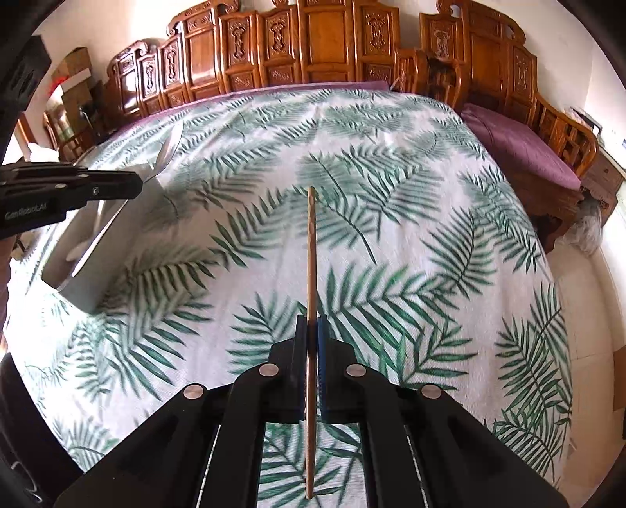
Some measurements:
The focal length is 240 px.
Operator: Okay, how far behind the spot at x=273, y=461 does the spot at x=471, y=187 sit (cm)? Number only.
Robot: 13.3
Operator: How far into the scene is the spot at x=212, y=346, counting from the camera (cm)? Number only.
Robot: 16.5
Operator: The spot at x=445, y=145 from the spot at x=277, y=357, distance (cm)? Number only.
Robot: 39.1
